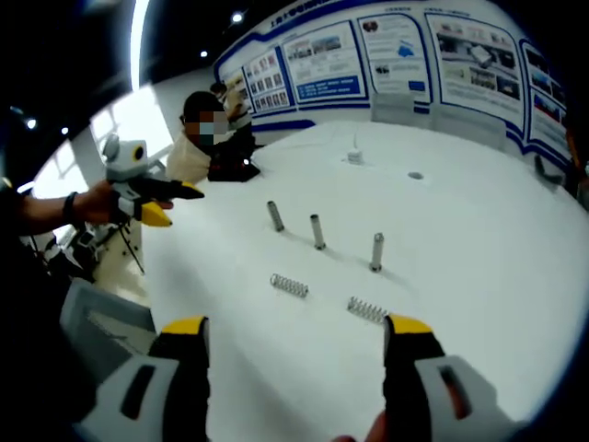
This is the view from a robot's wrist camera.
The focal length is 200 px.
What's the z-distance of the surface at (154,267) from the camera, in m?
Somewhere near 0.34 meters.

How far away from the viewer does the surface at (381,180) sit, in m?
Somewhere near 0.40 meters.

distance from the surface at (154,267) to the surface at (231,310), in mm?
Looks like 260 millimeters.

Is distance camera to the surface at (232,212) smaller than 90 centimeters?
yep

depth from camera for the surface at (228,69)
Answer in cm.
279 centimeters, roughly.

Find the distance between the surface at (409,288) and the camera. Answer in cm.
It's 20 centimeters away.

